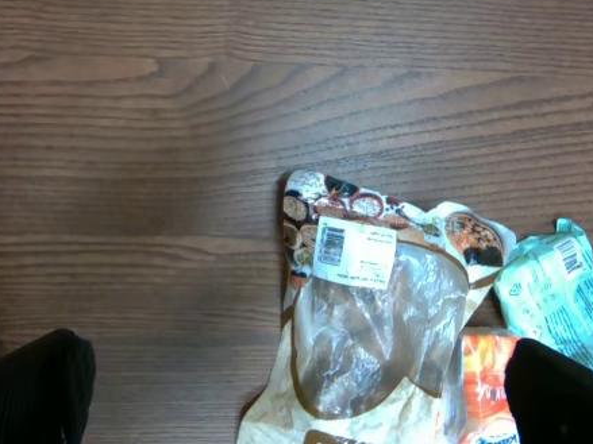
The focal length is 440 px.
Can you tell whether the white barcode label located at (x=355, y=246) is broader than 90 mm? no
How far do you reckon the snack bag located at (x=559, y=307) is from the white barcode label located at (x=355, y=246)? 165 mm
